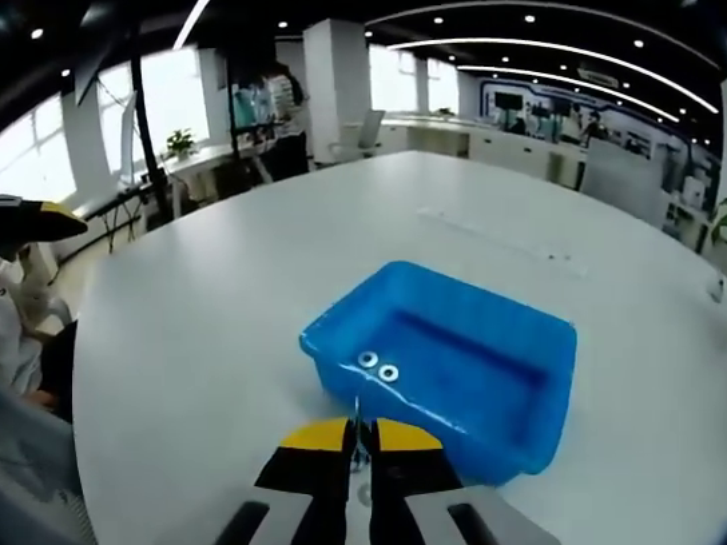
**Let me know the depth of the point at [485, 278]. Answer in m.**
That's 0.311 meters.

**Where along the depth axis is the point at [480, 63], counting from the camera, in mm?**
I'd say 4426 millimeters.

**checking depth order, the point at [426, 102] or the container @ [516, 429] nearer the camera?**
The container @ [516, 429] sits closer.

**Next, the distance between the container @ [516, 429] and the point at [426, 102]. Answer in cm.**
That's roughly 602.1 centimeters.

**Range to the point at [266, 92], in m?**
Depth: 1.563 meters.

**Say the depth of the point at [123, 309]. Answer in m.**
I'd estimate 0.283 meters.

